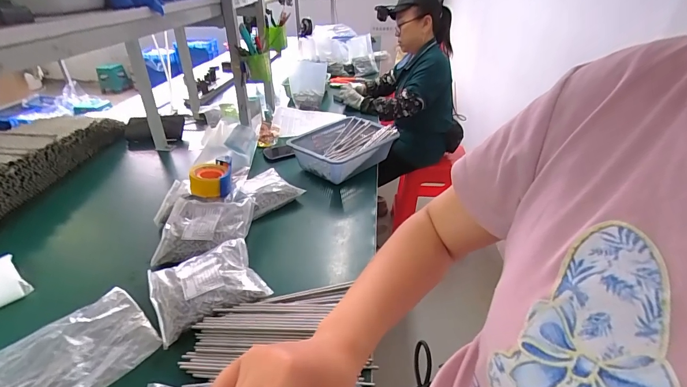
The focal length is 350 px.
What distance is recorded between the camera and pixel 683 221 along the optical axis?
169 millimetres

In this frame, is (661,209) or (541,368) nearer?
(661,209)

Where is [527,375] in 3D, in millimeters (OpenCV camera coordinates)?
(108, 106, 208)

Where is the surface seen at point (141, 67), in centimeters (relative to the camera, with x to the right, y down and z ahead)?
(-56.2, -35.1, 98.8)

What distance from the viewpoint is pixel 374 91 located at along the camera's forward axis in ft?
5.17

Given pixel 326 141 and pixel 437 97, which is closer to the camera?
pixel 326 141

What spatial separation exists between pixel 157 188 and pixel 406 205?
3.862 ft

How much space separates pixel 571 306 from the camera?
0.20 metres

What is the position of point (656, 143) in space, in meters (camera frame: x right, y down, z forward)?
(0.169, -0.027, 0.191)

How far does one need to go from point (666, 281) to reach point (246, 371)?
0.783 ft

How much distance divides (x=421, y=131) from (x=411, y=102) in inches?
6.37

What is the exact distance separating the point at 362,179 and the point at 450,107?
0.65 meters

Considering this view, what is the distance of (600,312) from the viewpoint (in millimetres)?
187

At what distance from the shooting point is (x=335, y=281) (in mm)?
724

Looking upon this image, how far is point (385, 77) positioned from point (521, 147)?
4.475ft

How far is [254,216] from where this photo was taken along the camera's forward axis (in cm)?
86.9

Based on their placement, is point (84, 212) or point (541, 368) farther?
point (84, 212)

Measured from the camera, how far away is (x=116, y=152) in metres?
1.17

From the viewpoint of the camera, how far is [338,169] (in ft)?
3.18

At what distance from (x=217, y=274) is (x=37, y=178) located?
65.6cm

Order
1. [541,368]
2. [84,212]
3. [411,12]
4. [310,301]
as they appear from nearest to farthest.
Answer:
[541,368]
[310,301]
[84,212]
[411,12]

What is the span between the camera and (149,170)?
3.556 feet

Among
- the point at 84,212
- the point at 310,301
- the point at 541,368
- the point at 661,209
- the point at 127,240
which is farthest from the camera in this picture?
the point at 84,212
